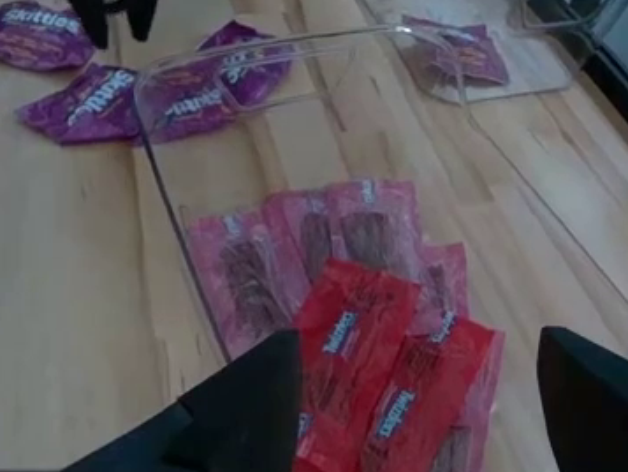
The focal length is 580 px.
The true width of the purple candy packet @ x=85, y=115 is 72mm.
In the depth comparison of the purple candy packet @ x=85, y=115 and the red candy packet @ x=357, y=310, the closer one is the red candy packet.
The Euclidean distance from the red candy packet @ x=357, y=310 to the purple candy packet @ x=85, y=115 measures 230mm.
